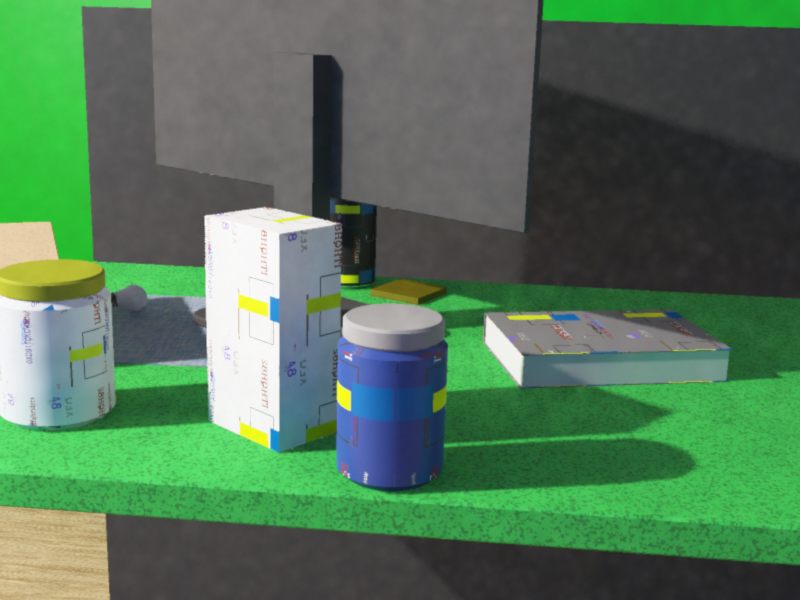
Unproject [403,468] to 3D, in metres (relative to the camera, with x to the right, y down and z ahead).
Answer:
(0.002, 0.116, 0.730)

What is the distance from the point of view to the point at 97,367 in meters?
0.832

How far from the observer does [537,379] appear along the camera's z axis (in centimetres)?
95.4

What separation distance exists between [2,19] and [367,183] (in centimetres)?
362.5

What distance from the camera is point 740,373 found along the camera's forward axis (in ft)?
3.318

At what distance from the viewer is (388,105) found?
0.984m

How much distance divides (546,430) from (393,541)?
34.06 inches

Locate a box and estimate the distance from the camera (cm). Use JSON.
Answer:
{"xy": [273, 325], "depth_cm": 77.5}

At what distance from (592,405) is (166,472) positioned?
0.370 m

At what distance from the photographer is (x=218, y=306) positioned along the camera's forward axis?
32.24 inches

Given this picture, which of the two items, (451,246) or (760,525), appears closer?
(760,525)

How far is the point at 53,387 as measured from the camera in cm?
81.3

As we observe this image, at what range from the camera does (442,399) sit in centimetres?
74.0

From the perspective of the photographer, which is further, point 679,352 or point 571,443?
point 679,352

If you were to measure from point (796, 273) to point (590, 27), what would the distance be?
17.80 inches

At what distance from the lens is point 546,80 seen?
1.463m

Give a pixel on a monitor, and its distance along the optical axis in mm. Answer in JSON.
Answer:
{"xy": [355, 103], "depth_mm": 1011}

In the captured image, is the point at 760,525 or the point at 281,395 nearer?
the point at 760,525

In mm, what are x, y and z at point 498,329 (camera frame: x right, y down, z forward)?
(96, 29, 1030)
